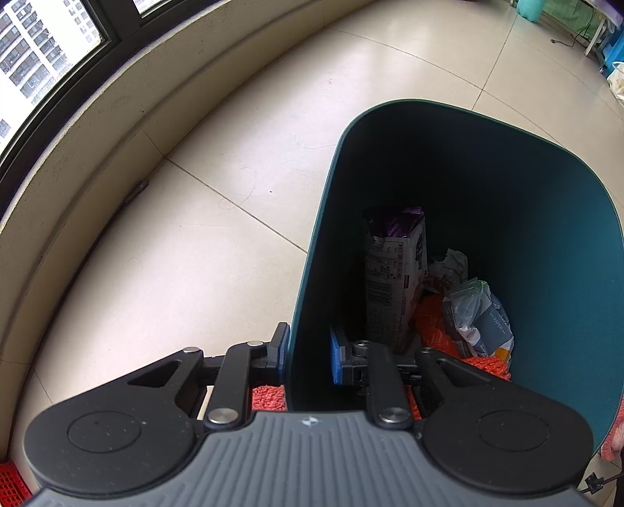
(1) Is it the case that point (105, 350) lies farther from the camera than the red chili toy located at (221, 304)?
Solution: There isn't a red chili toy in this view.
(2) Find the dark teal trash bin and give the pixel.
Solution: (546, 242)
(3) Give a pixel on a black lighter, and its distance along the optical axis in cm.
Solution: This image doesn't seem to have a black lighter in it.
